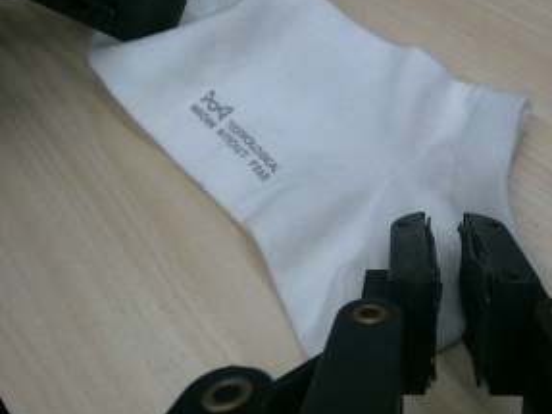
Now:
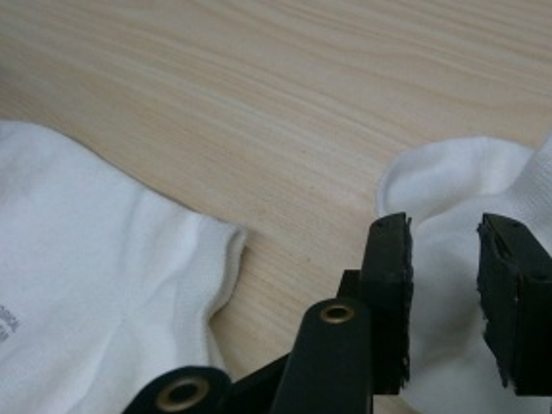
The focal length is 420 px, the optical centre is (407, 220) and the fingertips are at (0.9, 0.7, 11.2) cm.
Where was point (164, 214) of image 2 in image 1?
[434, 75]
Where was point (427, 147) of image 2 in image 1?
out of view
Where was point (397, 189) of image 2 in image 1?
out of view
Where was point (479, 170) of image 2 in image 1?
out of view
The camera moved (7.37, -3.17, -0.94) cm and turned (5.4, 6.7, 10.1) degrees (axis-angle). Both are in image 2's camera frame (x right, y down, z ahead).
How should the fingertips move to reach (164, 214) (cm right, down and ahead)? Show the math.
Match in image 1: (434, 75)
Lens distortion: small
Without the rotation = (434, 75) rotated by (-5.4, -6.7, -10.1) degrees = (363, 119)
Disparity in x = 363 - 164 = 199 px
Pixels from centre = 363 - 407 = -44 px
Depth = (focal length * move right - pixels from centre * move ahead) / disparity = (420 * 7.37 - (-44) * (-0.94)) / 199 = (3095.4 - 41.36) / 199 = 3054.04 / 199 = 15.3 cm
Right of the camera = (x - centre x) * depth / focal length = (164 - 407) * 15.3 / 420 = -8.9 cm
Down from the camera = (y - centre y) * depth / focal length = (214 - 220) * 15.3 / 420 = -0.2 cm
From the fingertips = (right, down, depth) - fingertips = (-8.9, -0.2, 15.3) - (0.9, 0.7, 11.2) = (-9.8, -0.9, 4.1) cm
Between the fingers? no
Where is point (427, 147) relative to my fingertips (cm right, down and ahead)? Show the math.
Match in image 1: out of view, so can't triangulate
Estimated depth ~ 14.5 cm
Right of the camera = (x - centre x) * depth / focal length = (427 - 407) * 14.5 / 420 = 0.7 cm
Down from the camera = (y - centre y) * depth / focal length = (147 - 220) * 14.5 / 420 = -2.5 cm
From the fingertips = (right, down, depth) - fingertips = (0.7, -2.5, 14.5) - (0.9, 0.7, 11.2) = (-0.2, -3.2, 3.3) cm
Between the fingers? no
